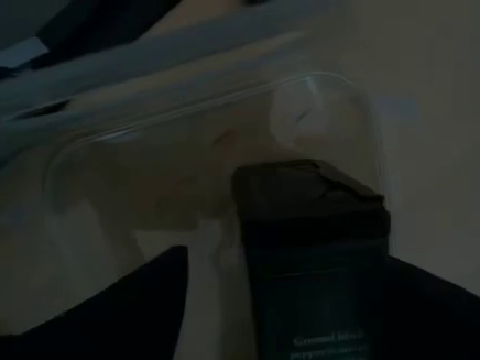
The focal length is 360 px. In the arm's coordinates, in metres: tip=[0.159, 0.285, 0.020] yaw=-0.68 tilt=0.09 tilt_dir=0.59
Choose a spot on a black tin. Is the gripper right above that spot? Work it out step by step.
Black tin: pixel (317, 264)
Going straight down, the gripper lands at: (278, 261)
Offset right in the picture ≈ 0.006 m
Offset up in the picture ≈ 0.012 m
Picture right, in the arm's axes = (cos(yaw), sin(yaw)) = (cos(-0.68), sin(-0.68)) = (0.778, -0.629)
Picture up, in the arm's axes = (-sin(yaw), cos(yaw)) = (0.629, 0.778)
Move = offset right * picture right + offset up * picture up = 0.006 * (0.778, -0.629) + 0.012 * (0.629, 0.778) = (0.012, 0.006) m
Goal = tip + move = (0.159, 0.285) + (0.012, 0.006) = (0.171, 0.291) m
Distance to move = sqrt(0.012^2 + 0.006^2) = 0.013 m
Lined up (within 0.02 m)? 0.013 < 0.02, so yes
